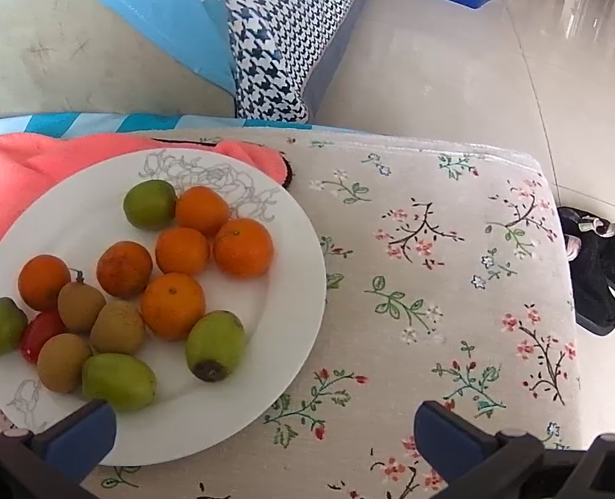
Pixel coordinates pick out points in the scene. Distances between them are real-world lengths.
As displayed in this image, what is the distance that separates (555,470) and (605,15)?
254.9cm

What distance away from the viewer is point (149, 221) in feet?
0.85

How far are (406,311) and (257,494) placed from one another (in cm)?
12.8

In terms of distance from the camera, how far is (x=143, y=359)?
0.717 feet

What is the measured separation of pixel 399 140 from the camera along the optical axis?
0.35 meters

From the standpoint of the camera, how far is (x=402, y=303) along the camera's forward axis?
0.844 ft

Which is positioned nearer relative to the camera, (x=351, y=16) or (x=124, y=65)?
(x=124, y=65)

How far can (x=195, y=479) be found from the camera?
0.614 feet

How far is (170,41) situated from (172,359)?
252 mm

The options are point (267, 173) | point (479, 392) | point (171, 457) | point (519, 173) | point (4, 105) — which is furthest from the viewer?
point (4, 105)

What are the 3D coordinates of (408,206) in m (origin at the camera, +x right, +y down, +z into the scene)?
(0.069, -0.030, 0.308)

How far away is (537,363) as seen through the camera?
0.767ft

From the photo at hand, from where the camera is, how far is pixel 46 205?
27.0 centimetres

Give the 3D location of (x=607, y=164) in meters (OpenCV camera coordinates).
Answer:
(0.710, -0.217, 0.907)

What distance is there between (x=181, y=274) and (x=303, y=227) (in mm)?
77

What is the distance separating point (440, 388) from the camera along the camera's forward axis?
22.5 centimetres

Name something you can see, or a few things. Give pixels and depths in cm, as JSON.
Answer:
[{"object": "tabletop", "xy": [443, 277], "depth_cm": 27.1}, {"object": "white plate", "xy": [271, 326], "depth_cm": 23.0}, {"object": "fruit", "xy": [152, 292], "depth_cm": 21.7}]

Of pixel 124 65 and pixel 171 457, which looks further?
pixel 124 65
